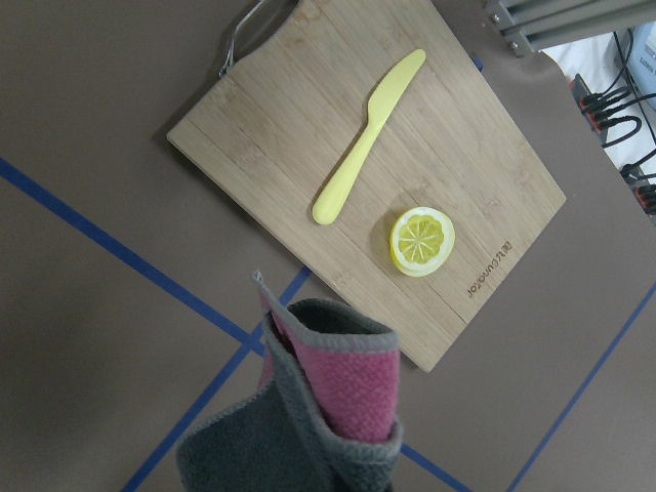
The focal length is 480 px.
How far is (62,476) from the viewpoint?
36.8 centimetres

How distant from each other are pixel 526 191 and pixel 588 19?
16.1 cm

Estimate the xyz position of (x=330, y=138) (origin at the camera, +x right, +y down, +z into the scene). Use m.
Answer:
(0.002, -0.089, 0.388)

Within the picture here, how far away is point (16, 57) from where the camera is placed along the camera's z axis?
12.22 inches

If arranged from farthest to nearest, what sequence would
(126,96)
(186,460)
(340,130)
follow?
(340,130)
(126,96)
(186,460)

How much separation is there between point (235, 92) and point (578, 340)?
0.488 meters

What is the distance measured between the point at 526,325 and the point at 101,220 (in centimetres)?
44.4

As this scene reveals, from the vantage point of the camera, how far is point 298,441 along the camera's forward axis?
6.08 inches

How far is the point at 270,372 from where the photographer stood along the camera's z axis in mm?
174

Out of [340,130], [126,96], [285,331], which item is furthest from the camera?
[340,130]

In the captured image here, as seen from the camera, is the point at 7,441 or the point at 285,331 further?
the point at 7,441

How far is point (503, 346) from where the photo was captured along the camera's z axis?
20.77 inches

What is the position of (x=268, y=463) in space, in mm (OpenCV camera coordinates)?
(-22, 79, 174)

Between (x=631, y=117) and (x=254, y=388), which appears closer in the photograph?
(x=254, y=388)

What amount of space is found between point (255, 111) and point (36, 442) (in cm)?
29.9

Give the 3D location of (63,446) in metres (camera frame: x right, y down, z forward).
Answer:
(-0.204, 0.152, 0.364)

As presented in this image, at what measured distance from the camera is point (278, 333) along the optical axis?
150 millimetres

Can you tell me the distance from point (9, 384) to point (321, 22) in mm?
355

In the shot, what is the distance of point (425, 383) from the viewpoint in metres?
0.494

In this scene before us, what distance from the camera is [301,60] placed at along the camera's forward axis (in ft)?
1.207

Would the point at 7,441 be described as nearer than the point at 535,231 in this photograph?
Yes

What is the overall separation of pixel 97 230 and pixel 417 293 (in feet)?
0.915

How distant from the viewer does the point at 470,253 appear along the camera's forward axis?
46.8 cm
